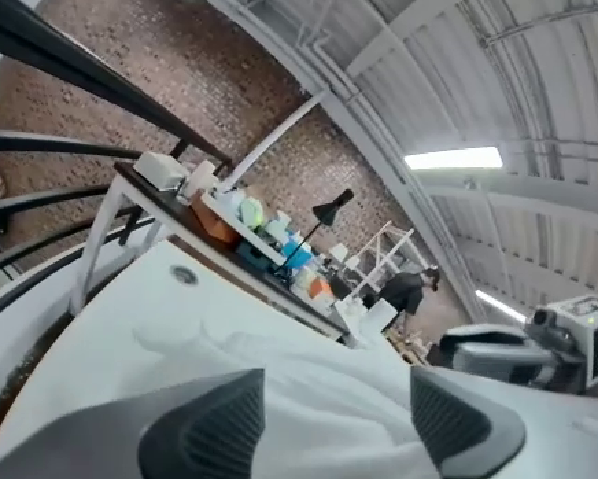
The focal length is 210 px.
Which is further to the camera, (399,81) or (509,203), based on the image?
(399,81)

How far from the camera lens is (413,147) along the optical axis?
8.994 feet

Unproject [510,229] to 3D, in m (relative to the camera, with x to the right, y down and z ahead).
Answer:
(2.920, -0.248, 2.020)

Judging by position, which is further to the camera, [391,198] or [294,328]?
[391,198]

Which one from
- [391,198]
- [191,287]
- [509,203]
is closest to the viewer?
[191,287]

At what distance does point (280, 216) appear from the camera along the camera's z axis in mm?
921

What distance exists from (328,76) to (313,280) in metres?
2.641

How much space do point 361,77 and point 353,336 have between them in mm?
3141

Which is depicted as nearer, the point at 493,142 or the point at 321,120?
the point at 493,142

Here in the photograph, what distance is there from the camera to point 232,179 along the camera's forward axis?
262.0cm

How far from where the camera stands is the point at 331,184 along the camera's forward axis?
2.993 meters

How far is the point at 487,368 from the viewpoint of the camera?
0.105 m

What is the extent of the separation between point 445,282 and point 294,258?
4279mm

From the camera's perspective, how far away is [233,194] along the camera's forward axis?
751mm

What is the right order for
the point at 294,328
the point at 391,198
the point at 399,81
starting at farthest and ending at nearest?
the point at 391,198 > the point at 399,81 > the point at 294,328

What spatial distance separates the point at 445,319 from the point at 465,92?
487.6 centimetres

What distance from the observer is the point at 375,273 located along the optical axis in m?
2.883

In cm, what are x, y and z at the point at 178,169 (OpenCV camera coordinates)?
(-50.5, -29.8, 83.6)

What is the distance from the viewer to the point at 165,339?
0.262 m

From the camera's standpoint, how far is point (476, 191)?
5.943 feet

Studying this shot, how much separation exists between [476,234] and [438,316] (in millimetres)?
2357

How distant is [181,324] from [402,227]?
3663mm

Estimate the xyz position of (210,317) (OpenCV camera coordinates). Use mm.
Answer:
(-173, 144, 375)
